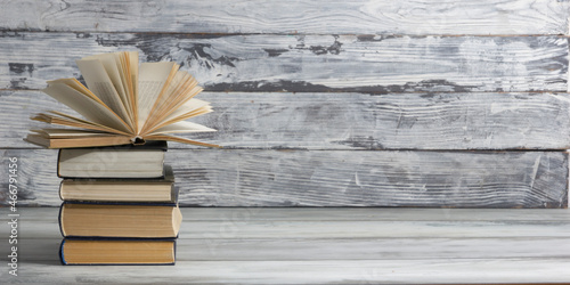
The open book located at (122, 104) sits 87.7 cm from the camera.
